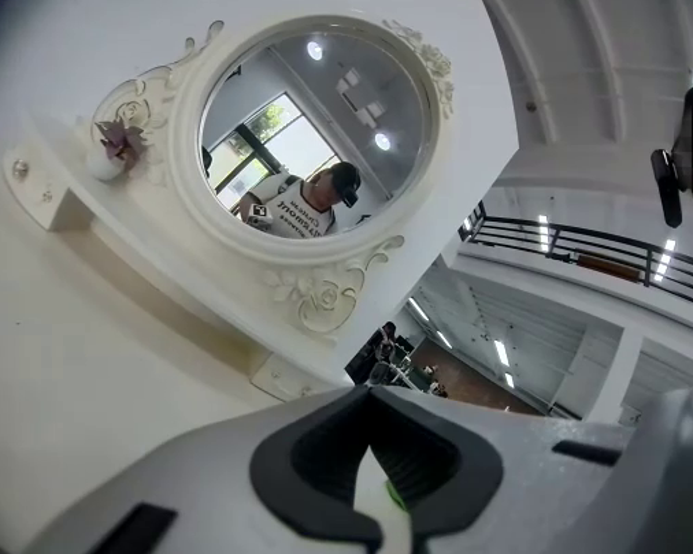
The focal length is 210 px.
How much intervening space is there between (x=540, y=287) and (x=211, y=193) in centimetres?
298.2

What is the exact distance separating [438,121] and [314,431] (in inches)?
25.43

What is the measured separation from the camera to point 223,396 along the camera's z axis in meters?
0.241

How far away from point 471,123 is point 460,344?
5442mm

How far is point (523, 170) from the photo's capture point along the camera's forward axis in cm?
306.0

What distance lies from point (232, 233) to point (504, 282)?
9.647ft

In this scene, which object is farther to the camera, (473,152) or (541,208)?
(541,208)

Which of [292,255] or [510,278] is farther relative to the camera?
[510,278]

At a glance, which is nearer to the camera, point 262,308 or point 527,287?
point 262,308

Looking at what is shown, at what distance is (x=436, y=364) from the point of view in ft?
15.831

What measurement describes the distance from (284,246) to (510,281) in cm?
286.3

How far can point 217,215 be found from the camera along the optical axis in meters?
0.318

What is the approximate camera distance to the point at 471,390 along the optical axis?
4216mm

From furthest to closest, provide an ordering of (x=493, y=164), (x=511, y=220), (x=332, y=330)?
(x=511, y=220), (x=493, y=164), (x=332, y=330)

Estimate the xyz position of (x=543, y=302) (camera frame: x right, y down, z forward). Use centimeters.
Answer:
(237.6, 29.4, 185.3)

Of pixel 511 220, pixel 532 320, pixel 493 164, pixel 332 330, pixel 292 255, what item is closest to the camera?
pixel 292 255

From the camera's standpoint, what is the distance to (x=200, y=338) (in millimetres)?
308

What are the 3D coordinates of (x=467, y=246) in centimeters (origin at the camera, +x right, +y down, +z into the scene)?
(191.3, -50.1, 293.5)

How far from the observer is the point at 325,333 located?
0.466 meters

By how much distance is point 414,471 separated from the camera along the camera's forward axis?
6.2 cm

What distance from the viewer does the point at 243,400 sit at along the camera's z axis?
26.2 cm

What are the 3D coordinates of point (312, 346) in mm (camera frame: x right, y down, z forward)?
(-79, 160, 458)

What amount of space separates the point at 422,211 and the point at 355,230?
0.213 m
